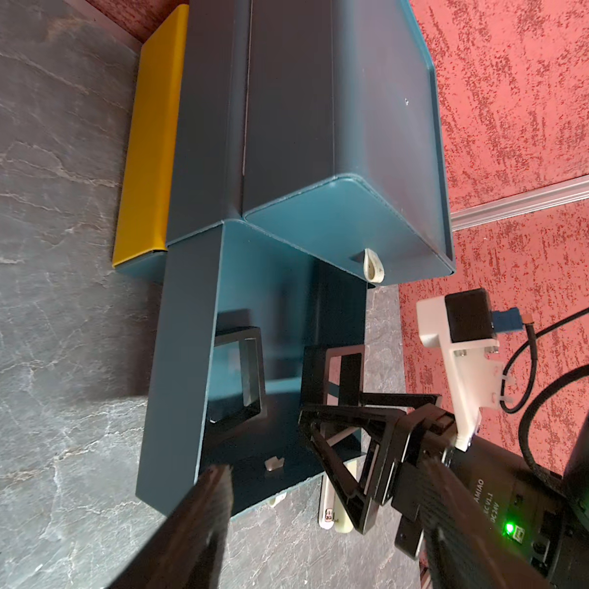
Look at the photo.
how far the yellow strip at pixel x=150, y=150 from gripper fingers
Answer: 10.2 inches
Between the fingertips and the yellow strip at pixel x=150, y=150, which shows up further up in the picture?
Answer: the yellow strip at pixel x=150, y=150
